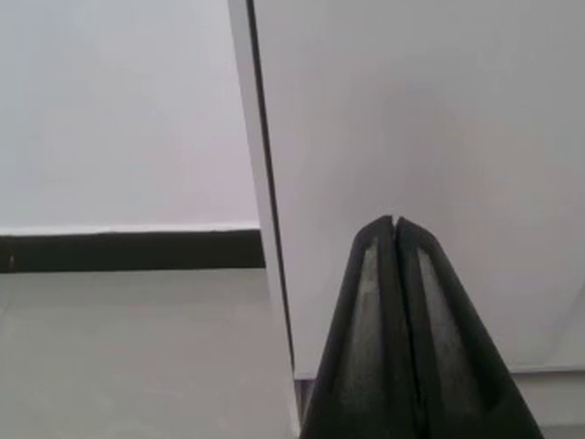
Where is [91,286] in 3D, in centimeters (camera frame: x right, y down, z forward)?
(-22.5, 7.6, 65.1)

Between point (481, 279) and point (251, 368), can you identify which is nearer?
point (481, 279)

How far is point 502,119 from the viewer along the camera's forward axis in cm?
27.0

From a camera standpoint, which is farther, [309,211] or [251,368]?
[251,368]

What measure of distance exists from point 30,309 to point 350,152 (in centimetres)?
48.8

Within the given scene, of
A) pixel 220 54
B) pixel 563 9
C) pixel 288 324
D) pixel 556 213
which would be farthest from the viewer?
pixel 220 54

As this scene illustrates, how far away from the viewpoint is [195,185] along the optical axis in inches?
22.98

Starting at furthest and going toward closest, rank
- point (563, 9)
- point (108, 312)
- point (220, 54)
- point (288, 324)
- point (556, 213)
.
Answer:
point (108, 312), point (220, 54), point (288, 324), point (556, 213), point (563, 9)

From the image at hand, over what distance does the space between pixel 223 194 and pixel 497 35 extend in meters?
0.384

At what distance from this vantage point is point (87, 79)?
0.516 meters

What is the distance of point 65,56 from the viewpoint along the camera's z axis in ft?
1.652

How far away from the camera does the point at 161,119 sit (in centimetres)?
53.7

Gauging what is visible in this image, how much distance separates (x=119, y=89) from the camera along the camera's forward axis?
52.0 centimetres

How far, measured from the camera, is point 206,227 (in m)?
0.616

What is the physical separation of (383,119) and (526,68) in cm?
6.9

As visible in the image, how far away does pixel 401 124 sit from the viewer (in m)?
0.274

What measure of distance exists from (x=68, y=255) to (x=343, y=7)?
49.4 cm

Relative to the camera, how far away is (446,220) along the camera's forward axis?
1.036 ft

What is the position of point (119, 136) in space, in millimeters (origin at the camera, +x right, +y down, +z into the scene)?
(-161, -76, 551)

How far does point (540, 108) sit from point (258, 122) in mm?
135

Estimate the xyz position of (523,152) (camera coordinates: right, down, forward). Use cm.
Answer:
(11.8, -3.4, 28.3)

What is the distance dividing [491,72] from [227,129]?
0.324 metres

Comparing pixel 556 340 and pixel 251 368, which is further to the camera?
pixel 251 368
